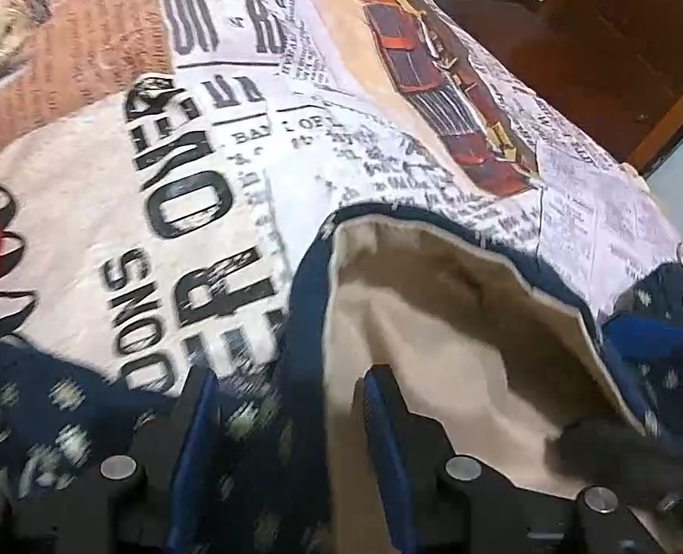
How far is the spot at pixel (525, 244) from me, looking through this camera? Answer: 24.7 centimetres.
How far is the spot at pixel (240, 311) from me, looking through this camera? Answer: 18.4 centimetres.
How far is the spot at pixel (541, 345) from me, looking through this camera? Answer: 11.9 centimetres.
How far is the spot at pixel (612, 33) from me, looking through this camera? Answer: 150.6 centimetres.
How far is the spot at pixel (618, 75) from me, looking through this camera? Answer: 156.2 centimetres.
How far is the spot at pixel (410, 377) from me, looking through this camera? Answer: 11.4 centimetres.
